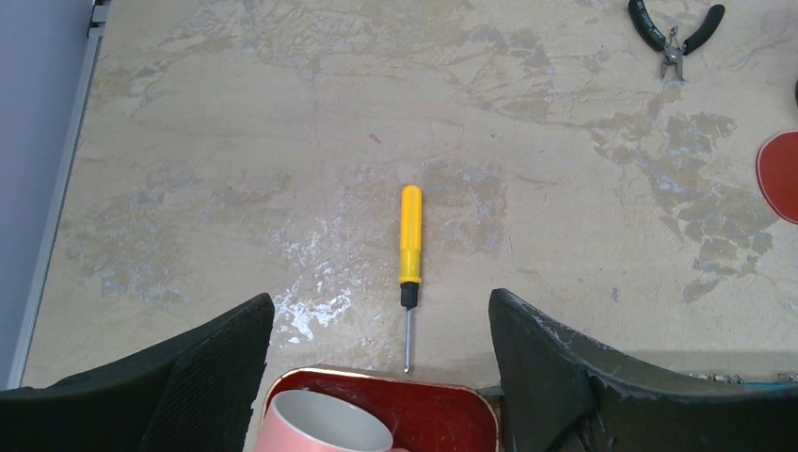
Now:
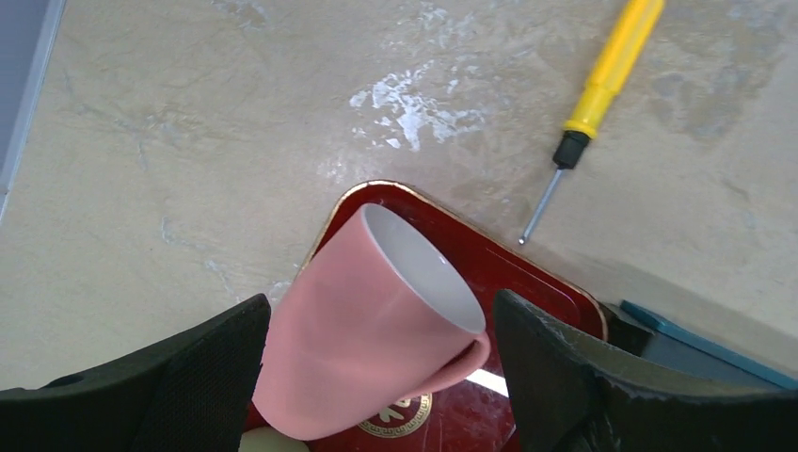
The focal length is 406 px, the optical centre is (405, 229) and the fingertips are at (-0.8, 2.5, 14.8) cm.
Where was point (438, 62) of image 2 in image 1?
[305, 275]
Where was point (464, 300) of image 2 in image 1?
[372, 433]
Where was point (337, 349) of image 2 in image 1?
out of view
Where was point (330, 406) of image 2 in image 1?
out of view
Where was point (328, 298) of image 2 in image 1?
out of view
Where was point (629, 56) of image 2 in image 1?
[415, 226]
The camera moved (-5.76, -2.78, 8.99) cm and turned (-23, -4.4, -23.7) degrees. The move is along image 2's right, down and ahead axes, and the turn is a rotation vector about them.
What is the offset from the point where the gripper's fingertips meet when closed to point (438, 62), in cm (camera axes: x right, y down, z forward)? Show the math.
Same point in image 1: (305, 275)
Lens distortion: small
With the camera's turn undone = (305, 275) rotated by (23, 4.4, 23.7) degrees = (357, 73)
Shift in x = 357 − 438 = -81 px
Pixels from centre = 357 − 405 = -48 px
Depth = (focal length × move right − pixels from centre × move ahead) / shift = (406 × (-5.76) − (-48) × 8.99) / (-81) = (-2338.56 − (-431.52)) / (-81) = -1907.04 / (-81) = 23.5 cm
Right of the camera = (x − centre x) × depth / focal length = (438 − 405) × 23.5 / 406 = 1.9 cm
Down from the camera = (y − centre y) × depth / focal length = (62 − 229) × 23.5 / 406 = -9.7 cm
Offset = (right, down, depth) − fingertips = (1.9, -9.7, 23.5) − (-0.8, 2.5, 14.8) = (2.7, -12.2, 8.7) cm
Between the fingers? no
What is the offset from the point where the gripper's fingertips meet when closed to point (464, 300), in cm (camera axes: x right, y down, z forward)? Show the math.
Same point in image 1: (372, 433)
Lens distortion: small
With the camera's turn undone = (372, 433) rotated by (23, 4.4, 23.7) degrees = (365, 238)
Shift in x = 365 − 464 = -99 px
Pixels from centre = 365 − 405 = -40 px
Depth = (focal length × move right − pixels from centre × move ahead) / shift = (406 × (-5.76) − (-40) × 8.99) / (-99) = (-2338.56 − (-359.6)) / (-99) = -1978.96 / (-99) = 20.0 cm
Right of the camera = (x − centre x) × depth / focal length = (464 − 405) × 20.0 / 406 = 2.9 cm
Down from the camera = (y − centre y) × depth / focal length = (300 − 229) × 20.0 / 406 = 3.5 cm
Offset = (right, down, depth) − fingertips = (2.9, 3.5, 20.0) − (-0.8, 2.5, 14.8) = (3.7, 1.0, 5.2) cm
Between the fingers? no
